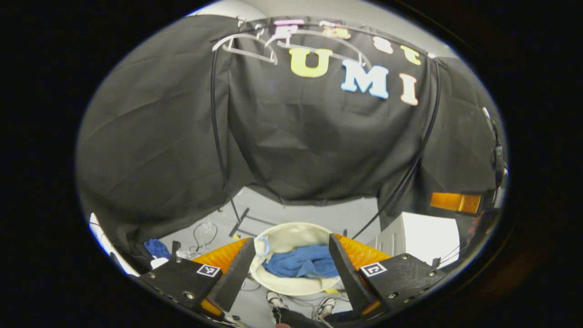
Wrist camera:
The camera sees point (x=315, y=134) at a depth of 1.008 m.
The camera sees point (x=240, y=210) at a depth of 1.093 m.
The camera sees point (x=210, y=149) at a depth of 0.998 m.
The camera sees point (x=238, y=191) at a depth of 1.284 m.
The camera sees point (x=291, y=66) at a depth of 0.854 m.
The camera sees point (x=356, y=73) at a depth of 0.757 m.
